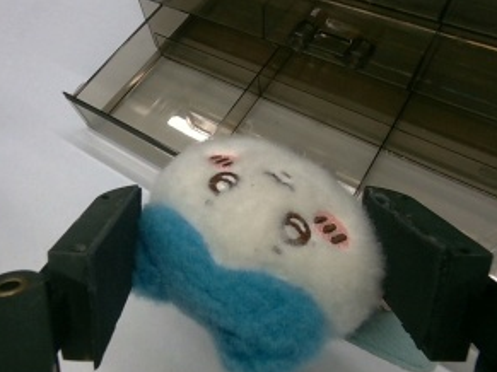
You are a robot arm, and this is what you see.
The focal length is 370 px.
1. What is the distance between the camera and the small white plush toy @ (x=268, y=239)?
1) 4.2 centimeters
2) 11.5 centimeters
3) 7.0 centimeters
3) 7.0 centimeters
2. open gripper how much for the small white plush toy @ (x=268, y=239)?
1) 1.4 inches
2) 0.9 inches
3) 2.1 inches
3) 2.1 inches
